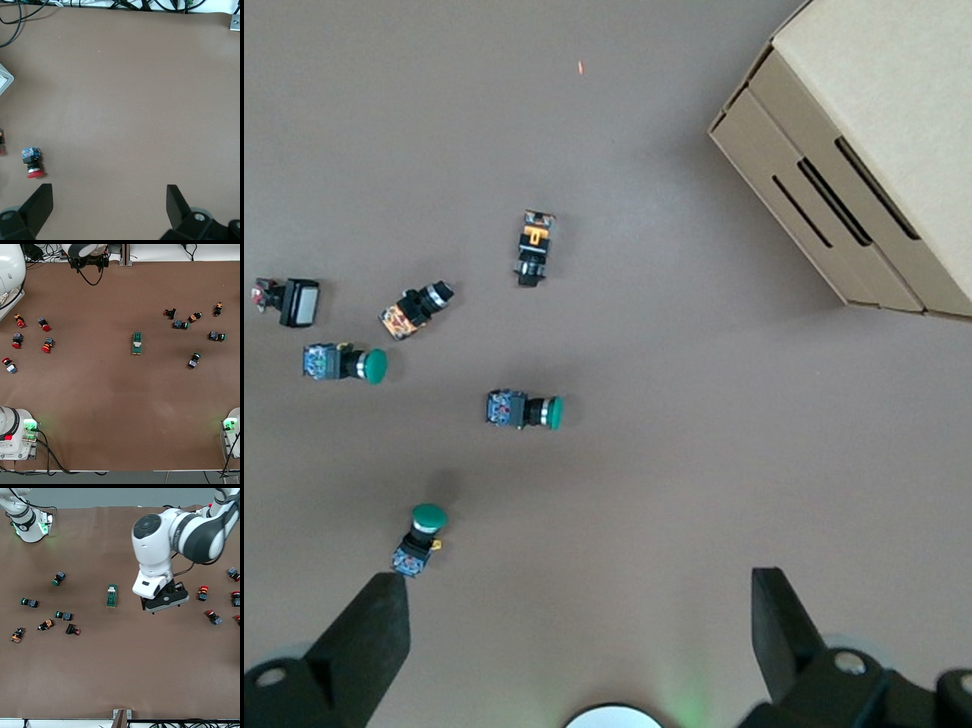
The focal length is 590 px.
The distance from the camera to the spot at pixel 484,142 is 24 inches.
The camera sees the spot at pixel 870,692 at a depth of 4 inches.
The spot at pixel 853,449 appears at a camera distance of 26 inches.
Comparing the spot at pixel 703,289 and the spot at pixel 790,24, the smaller distance from the camera belongs to the spot at pixel 790,24.
